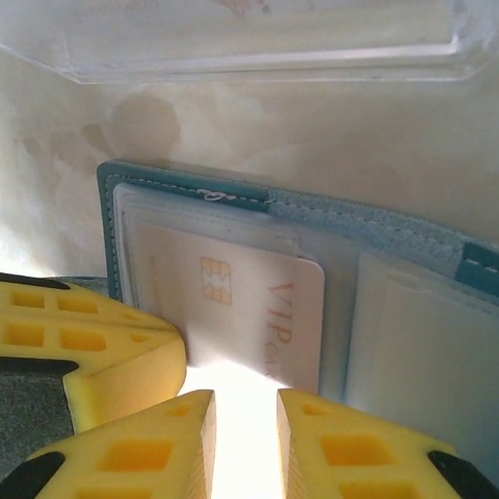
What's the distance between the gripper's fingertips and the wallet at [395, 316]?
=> 1.5 in
